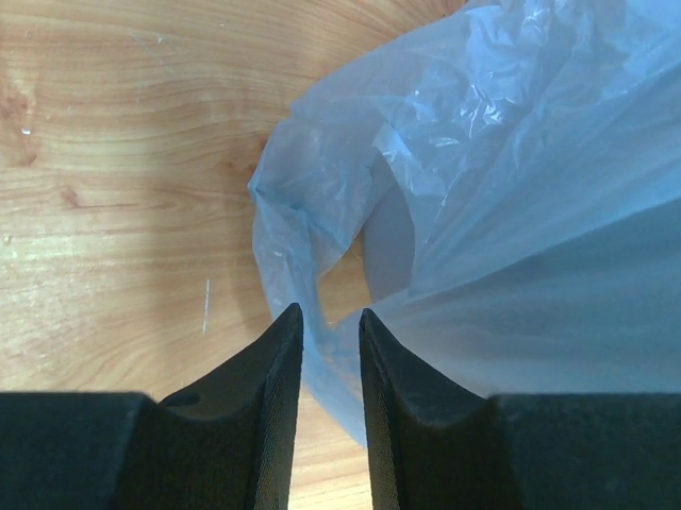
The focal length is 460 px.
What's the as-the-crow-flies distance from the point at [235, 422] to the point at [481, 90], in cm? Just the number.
19.2
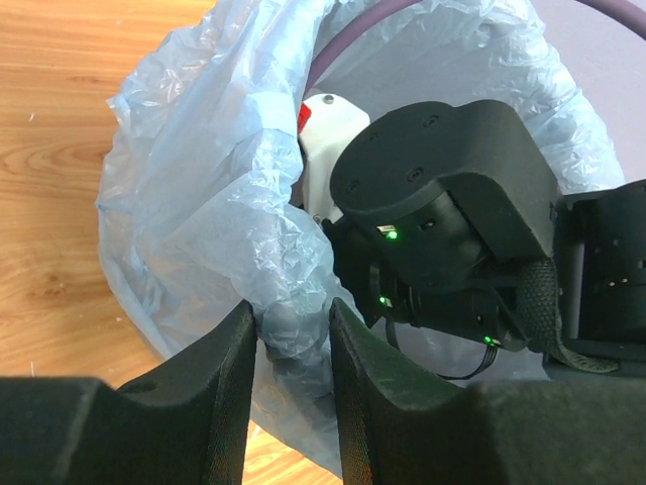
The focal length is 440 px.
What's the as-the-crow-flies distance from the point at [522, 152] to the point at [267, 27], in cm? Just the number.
9.7
